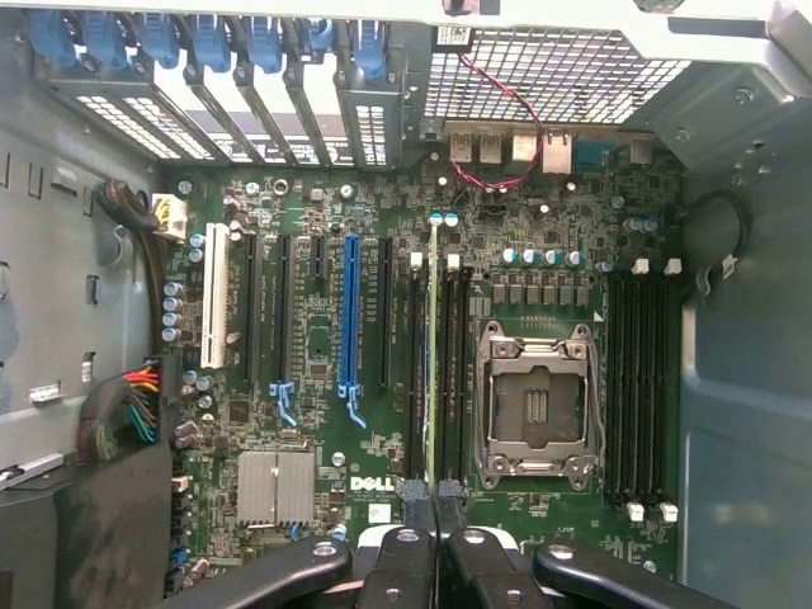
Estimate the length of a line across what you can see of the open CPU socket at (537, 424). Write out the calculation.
Actual size: about 8.3 cm
Edges: (537, 474), (539, 338)
Apparent size = sqrt((539 - 537)^2 + (474 - 338)^2) = 136 px
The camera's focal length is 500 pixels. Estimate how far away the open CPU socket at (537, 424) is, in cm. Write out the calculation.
Depth = focal length * actual size / apparent size = 500 * 8.3 / 136 = 30.5 cm
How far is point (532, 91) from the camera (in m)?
0.242
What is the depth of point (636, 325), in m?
0.310
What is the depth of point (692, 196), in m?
0.303
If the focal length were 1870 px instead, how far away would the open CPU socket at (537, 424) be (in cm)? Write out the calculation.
Depth = focal length * actual size / apparent size = 1870 * 8.3 / 136 = 114.1 cm
